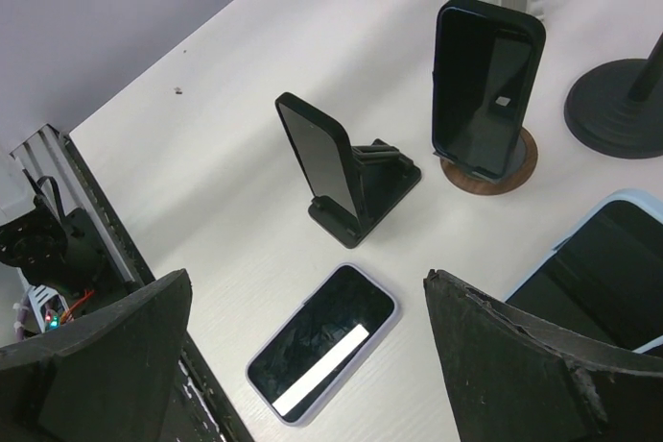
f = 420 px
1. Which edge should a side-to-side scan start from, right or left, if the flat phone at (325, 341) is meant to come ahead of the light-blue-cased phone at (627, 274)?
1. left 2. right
1.
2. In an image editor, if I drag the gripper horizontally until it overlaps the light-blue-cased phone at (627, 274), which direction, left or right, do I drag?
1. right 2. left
1.
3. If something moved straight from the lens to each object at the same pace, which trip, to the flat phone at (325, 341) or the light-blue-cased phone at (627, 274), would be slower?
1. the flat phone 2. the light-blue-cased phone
1.
